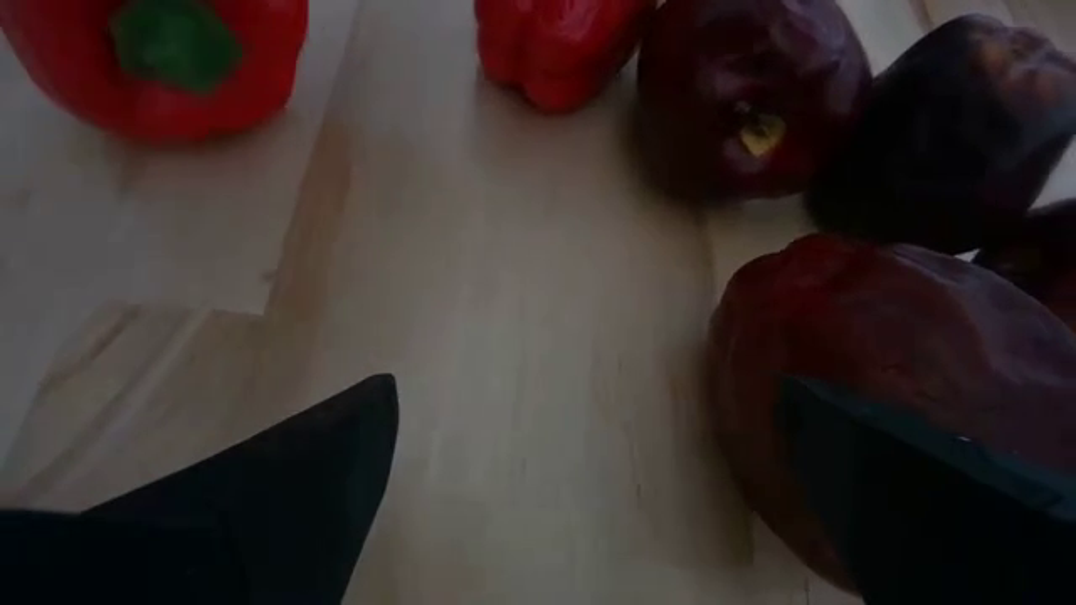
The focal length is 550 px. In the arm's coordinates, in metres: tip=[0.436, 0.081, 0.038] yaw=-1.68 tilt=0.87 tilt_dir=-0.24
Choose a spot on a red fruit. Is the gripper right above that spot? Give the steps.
Red fruit: pixel (752, 64)
Going straight down, the gripper lands at: (556, 455)
Error right in the image ≈ 0.048 m
Error up in the image ≈ 0.100 m
Image right, in the arm's axes = (cos(yaw), sin(yaw)) = (cos(-1.68), sin(-1.68)) = (-0.109, -0.994)
Image up, in the arm's axes = (-sin(yaw), cos(yaw)) = (0.994, -0.109)
Move = error right * image right + error up * image up = 0.048 * (-0.109, -0.994) + 0.100 * (0.994, -0.109) = (0.094, -0.059) m
Goal = tip + move = (0.436, 0.081) + (0.094, -0.059) = (0.530, 0.022) m
Distance to move = sqrt(0.094^2 + (-0.059)^2) = 0.111 m
Lined up (within 0.02 m)? 0.111 >= 0.02, so no
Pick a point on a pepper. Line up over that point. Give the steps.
Pepper: pixel (170, 69)
Going straight down, the gripper lands at: (556, 455)
Error right in the image ≈ -0.112 m
Error up in the image ≈ 0.091 m
Image right, in the arm's axes = (cos(yaw), sin(yaw)) = (cos(-1.68), sin(-1.68)) = (-0.109, -0.994)
Image up, in the arm's axes = (-sin(yaw), cos(yaw)) = (0.994, -0.109)
Move = error right * image right + error up * image up = -0.112 * (-0.109, -0.994) + 0.091 * (0.994, -0.109) = (0.103, 0.101) m
Goal = tip + move = (0.436, 0.081) + (0.103, 0.101) = (0.539, 0.182) m
Distance to move = sqrt(0.103^2 + 0.101^2) = 0.144 m
Already lined up (within 0.02 m)? 0.144 >= 0.02, so no
